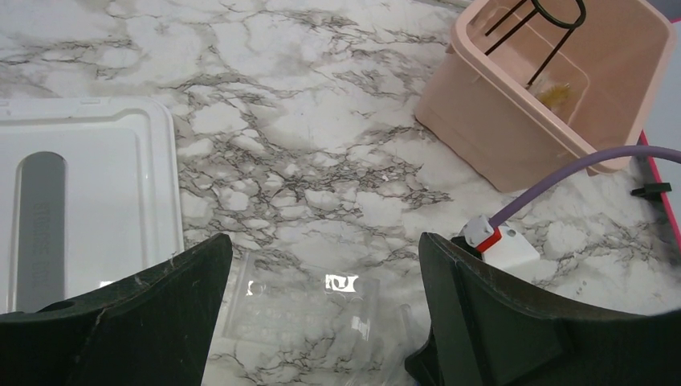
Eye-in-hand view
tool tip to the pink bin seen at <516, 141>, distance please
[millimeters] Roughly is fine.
300 mm from the fingertips.
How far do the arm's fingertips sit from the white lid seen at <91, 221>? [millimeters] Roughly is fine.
About 267 mm straight-line.
